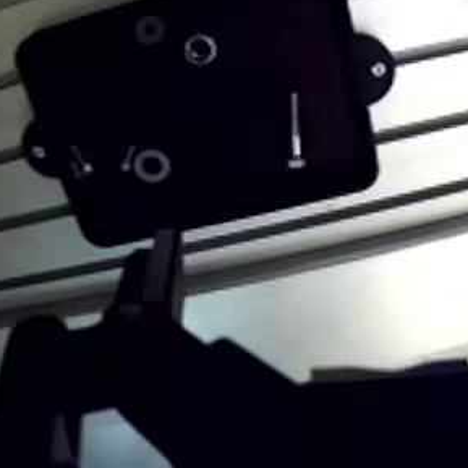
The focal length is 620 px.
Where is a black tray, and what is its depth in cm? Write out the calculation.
Location: (240, 104)
Endpoints: (26, 148), (363, 66)
Span in the image = √((363 − 26)² + (148 − 66)²) = 347 px
Real span ≈ 22.0 cm
Distance from the camera = focal length × real span / span in the image = 620 × 22.0 / 347 = 39.3 cm
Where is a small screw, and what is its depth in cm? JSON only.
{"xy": [81, 159], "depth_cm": 39.5}
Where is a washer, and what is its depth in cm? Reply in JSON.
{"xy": [148, 162], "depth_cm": 39.9}
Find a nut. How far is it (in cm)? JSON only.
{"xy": [201, 51], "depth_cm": 36.5}
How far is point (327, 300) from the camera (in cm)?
44.0
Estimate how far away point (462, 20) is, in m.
0.361
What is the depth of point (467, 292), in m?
0.437
